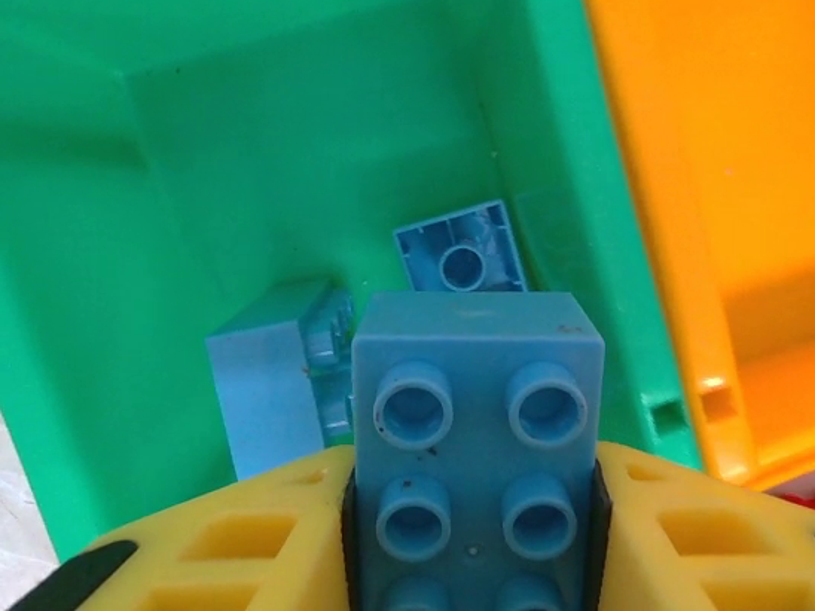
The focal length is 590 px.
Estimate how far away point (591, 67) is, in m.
0.105
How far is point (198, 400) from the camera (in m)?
0.155
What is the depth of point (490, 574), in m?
0.079
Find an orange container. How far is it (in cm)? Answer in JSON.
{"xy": [775, 30], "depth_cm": 18.4}
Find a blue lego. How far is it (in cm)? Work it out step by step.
Location: (478, 387)
Edges: (356, 451), (595, 451)
Size in pixels = 595 - 356 = 239 px
True size ≈ 3.1 cm
Depth = focal length * true size / size in pixels = 590 * 3.1 / 239 = 7.7 cm
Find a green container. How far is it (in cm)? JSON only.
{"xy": [253, 83], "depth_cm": 17.0}
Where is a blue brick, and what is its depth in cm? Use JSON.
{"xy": [278, 357], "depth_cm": 11.9}
